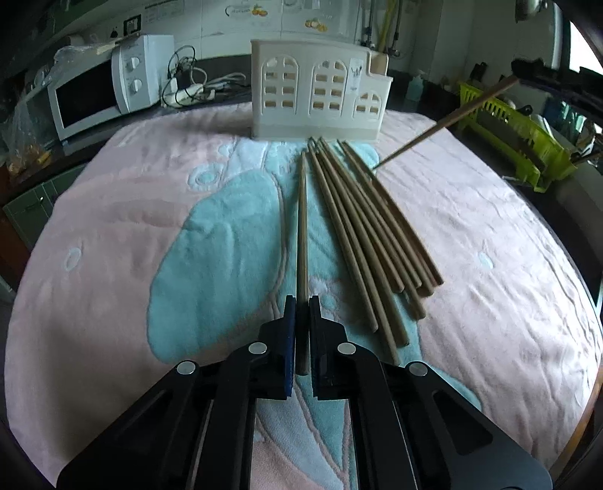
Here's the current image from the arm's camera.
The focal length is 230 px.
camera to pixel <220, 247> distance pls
6.5 in.
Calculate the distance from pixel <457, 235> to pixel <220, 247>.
8.7 in.
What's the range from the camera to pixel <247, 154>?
10.4 in.
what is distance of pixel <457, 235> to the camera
7.8 in.
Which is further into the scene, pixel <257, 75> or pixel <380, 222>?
Pixel <257, 75>.
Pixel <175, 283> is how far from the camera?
5.6 in.
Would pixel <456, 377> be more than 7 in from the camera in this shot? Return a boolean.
False
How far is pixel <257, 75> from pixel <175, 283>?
10.0 in.
